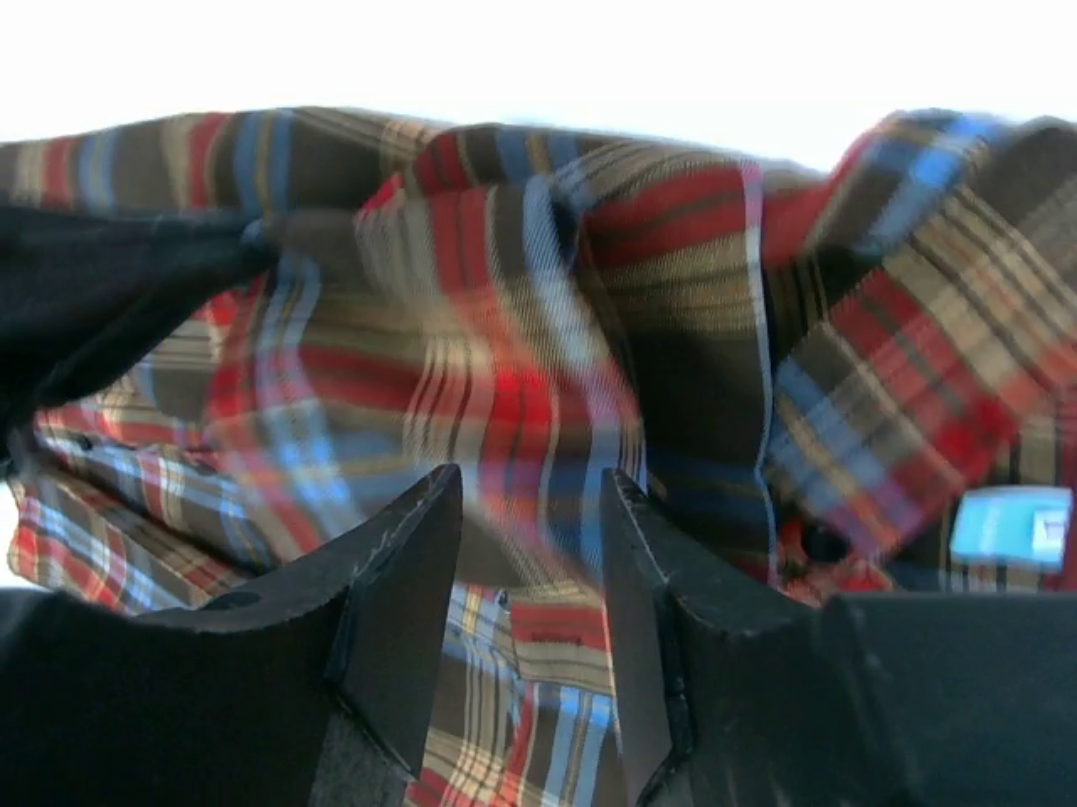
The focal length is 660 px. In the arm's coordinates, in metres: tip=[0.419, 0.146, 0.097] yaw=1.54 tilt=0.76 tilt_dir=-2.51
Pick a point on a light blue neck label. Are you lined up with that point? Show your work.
Light blue neck label: pixel (1010, 525)
Going straight down, the gripper lands at: (581, 447)
Offset right in the image ≈ 0.099 m
Offset up in the image ≈ -0.018 m
Image right, in the arm's axes = (cos(yaw), sin(yaw)) = (cos(1.54), sin(1.54)) = (0.031, 1.000)
Image up, in the arm's axes = (-sin(yaw), cos(yaw)) = (-1.000, 0.031)
Move = offset right × image right + offset up × image up = 0.099 × (0.031, 1.000) + (-0.018) × (-1.000, 0.031) = (0.021, 0.098) m
New position = tip + move = (0.419, 0.146) + (0.021, 0.098) = (0.440, 0.244) m
Distance to move = √(0.021² + 0.098²) = 0.100 m
Lined up (within 0.02 m)? 0.100 ≥ 0.02, so no
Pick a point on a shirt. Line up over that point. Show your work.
Shirt: pixel (505, 303)
Going straight down, the gripper lands at: (581, 447)
Offset right in the image ≈ -0.017 m
Offset up in the image ≈ 0.036 m
Image right, in the arm's axes = (cos(yaw), sin(yaw)) = (cos(1.54), sin(1.54)) = (0.031, 1.000)
Image up, in the arm's axes = (-sin(yaw), cos(yaw)) = (-1.000, 0.031)
Move = offset right × image right + offset up × image up = -0.017 × (0.031, 1.000) + 0.036 × (-1.000, 0.031) = (-0.037, -0.016) m
New position = tip + move = (0.419, 0.146) + (-0.037, -0.016) = (0.382, 0.130) m
Distance to move = √((-0.037)² + (-0.016)²) = 0.040 m
Lined up before the move (within 0.02 m)? 0.040 ≥ 0.02, so no
